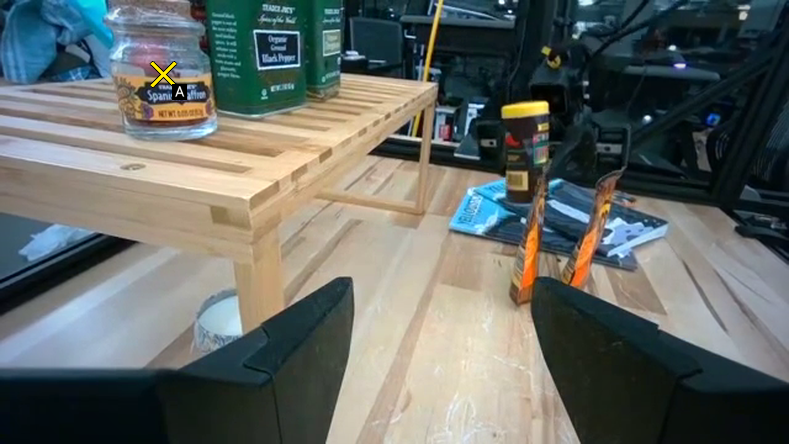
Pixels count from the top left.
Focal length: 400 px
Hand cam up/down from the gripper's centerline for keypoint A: up
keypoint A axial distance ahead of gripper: 9.0 centimeters
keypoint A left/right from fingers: 11.4 centimeters to the left
